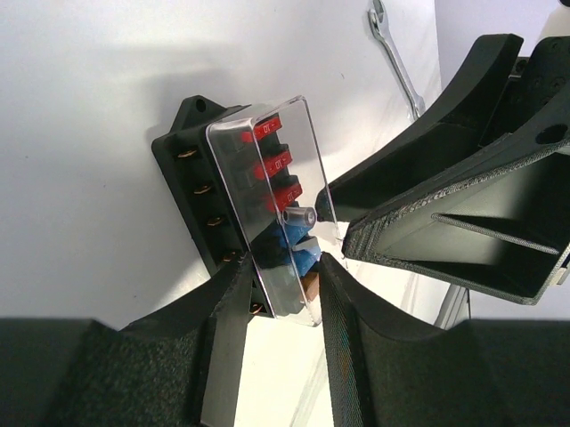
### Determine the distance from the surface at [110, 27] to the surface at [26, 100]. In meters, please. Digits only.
0.041

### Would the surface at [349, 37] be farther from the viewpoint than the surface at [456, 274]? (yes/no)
Yes.

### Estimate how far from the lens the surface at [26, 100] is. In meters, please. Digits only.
0.102

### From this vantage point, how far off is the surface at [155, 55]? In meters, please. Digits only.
0.136

